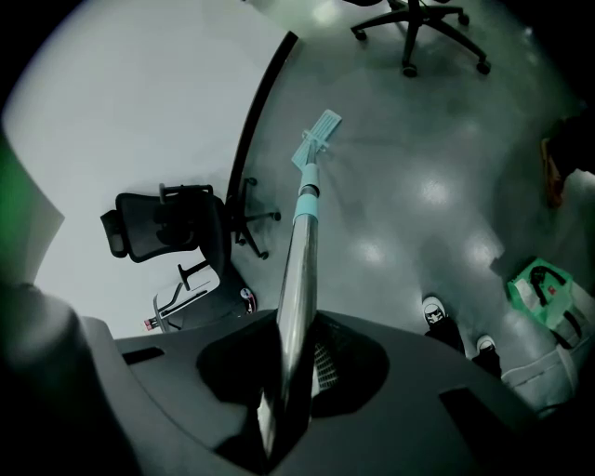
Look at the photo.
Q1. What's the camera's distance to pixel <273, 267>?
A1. 116.2 centimeters

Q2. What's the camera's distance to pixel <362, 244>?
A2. 67.2 centimeters

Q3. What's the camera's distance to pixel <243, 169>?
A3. 114.7 centimeters

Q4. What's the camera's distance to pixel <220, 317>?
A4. 123.7 centimeters

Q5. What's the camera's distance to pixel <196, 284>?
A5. 133.5 centimeters

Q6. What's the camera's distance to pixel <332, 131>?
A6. 61.7 centimeters

